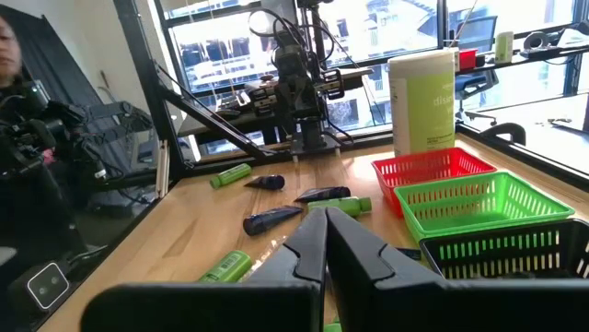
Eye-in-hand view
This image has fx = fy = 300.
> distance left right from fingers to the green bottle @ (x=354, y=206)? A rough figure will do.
7 centimetres right
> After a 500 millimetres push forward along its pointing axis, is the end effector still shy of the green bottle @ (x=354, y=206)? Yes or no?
no
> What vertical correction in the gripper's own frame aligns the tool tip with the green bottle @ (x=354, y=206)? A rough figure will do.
16 centimetres down
